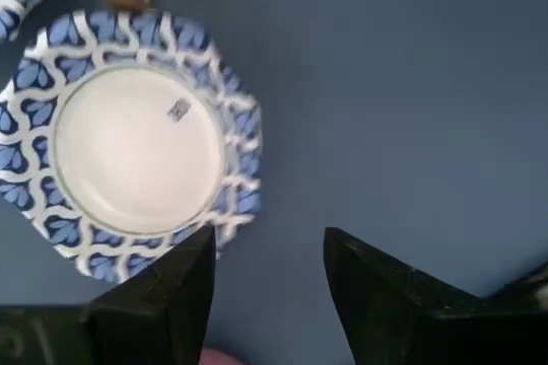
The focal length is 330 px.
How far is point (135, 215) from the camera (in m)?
0.253
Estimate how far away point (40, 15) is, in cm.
22.4
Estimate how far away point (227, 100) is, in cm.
21.7
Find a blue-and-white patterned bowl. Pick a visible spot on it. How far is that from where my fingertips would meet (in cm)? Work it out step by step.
Where the fingertips would meet: pixel (269, 239), depth ≈ 10.9 cm
Blue-and-white patterned bowl: pixel (95, 44), depth ≈ 21.8 cm
Ahead = object depth - fingertip depth = 21.8 - 10.9 = 10.9 cm
Right of the fingertips ≈ -10.6 cm
Down from the fingertips ≈ -11.2 cm
Straight-line distance = √(ahead² + right² + down²) = √(10.9² + (-10.6)² + (-11.2)²) = 18.9 cm
